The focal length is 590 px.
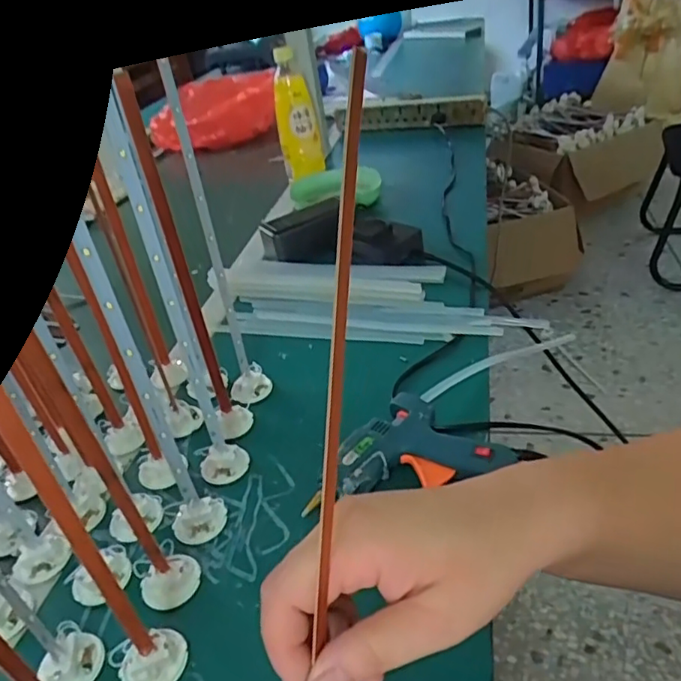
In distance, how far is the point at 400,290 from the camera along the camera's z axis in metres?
0.625

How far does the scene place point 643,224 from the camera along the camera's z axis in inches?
81.66

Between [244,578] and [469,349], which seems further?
[469,349]

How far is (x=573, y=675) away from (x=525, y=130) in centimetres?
152.9

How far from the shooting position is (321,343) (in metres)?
0.591

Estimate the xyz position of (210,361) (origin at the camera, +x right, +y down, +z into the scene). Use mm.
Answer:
(-105, 17, 471)

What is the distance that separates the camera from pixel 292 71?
0.851 metres

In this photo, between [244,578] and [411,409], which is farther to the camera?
[411,409]

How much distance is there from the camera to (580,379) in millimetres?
1559

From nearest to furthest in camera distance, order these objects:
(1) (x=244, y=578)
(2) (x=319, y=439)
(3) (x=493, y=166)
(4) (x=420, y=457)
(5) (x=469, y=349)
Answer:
(1) (x=244, y=578) < (4) (x=420, y=457) < (2) (x=319, y=439) < (5) (x=469, y=349) < (3) (x=493, y=166)

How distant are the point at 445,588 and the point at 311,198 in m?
0.713

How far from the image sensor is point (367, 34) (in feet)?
5.463

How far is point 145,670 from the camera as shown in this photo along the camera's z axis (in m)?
0.338

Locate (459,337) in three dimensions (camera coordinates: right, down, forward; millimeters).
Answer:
(115, -3, 569)

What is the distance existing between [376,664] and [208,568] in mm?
209

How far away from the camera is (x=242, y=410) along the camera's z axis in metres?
0.513

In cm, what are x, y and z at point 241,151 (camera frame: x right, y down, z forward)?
(-19.5, -37.5, 116.0)

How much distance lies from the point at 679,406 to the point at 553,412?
0.953 feet

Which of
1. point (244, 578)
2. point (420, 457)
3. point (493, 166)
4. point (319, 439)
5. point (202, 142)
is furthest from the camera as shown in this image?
point (493, 166)

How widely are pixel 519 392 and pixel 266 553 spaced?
1.272 m

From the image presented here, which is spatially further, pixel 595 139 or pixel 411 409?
pixel 595 139

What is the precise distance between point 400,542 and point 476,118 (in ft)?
3.124

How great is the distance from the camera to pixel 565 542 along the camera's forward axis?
25.8 cm
